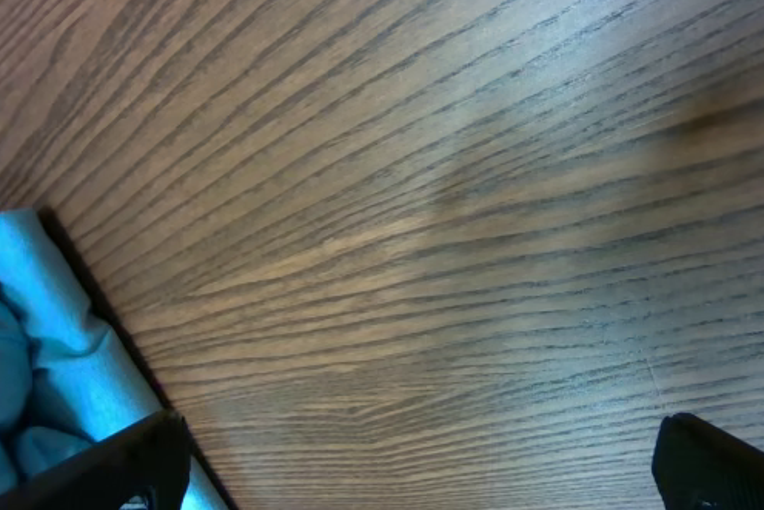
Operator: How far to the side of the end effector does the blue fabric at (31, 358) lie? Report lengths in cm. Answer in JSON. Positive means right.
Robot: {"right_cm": -19.5}
